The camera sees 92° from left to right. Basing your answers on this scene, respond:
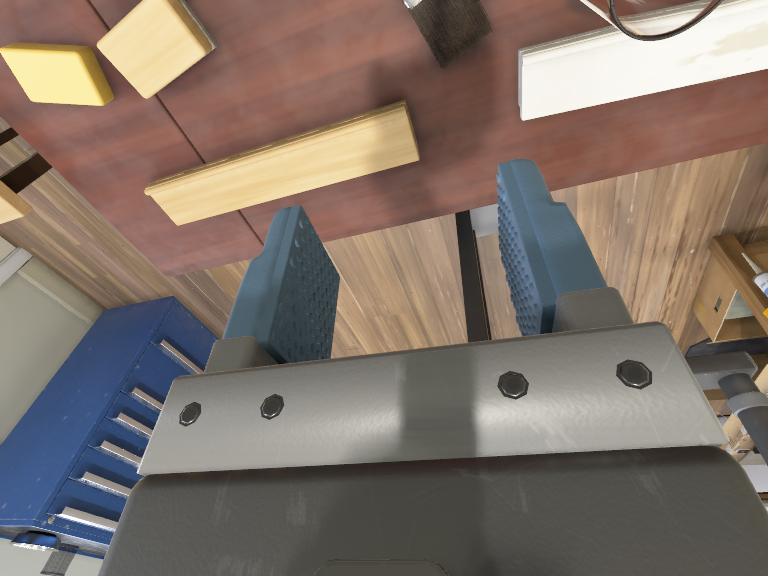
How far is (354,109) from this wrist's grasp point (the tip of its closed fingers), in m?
0.32

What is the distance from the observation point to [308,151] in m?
0.41

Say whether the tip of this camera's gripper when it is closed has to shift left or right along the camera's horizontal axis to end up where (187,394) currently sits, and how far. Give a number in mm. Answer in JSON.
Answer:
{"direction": "left", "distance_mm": 48}

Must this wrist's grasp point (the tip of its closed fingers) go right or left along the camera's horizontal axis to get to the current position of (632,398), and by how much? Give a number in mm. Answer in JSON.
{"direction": "right", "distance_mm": 29}

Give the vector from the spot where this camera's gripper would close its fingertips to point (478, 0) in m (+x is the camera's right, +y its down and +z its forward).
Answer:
(0.074, -0.228, 0.193)

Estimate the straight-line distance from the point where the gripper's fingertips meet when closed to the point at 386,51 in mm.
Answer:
305

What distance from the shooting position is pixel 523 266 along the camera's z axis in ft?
0.29

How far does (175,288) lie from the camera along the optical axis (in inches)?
70.15

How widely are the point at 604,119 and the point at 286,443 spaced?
1.483 feet

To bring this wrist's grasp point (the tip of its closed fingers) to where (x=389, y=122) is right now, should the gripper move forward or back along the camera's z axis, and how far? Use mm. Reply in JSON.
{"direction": "forward", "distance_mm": 255}

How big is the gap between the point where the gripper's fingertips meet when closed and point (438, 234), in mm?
1334

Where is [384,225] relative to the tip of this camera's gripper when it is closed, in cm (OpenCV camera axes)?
(-0.7, -6.4, 37.6)

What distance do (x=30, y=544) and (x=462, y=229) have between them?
5.681 ft

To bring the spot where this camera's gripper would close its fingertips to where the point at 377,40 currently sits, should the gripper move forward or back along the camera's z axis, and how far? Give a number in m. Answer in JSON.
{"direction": "forward", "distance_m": 0.220}

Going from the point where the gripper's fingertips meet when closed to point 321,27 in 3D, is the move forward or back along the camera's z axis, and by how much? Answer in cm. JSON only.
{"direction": "forward", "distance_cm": 21.6}

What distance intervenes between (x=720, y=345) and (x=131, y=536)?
239.9cm

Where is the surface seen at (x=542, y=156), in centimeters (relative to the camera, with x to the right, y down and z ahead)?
(17.9, -14.8, 41.9)

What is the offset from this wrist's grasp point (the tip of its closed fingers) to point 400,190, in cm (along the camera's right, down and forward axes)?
(1.3, -10.1, 33.5)

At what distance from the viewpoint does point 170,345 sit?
1.72 metres

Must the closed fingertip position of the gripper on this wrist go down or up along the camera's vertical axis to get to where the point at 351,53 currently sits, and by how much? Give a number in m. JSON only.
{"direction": "up", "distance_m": 0.205}
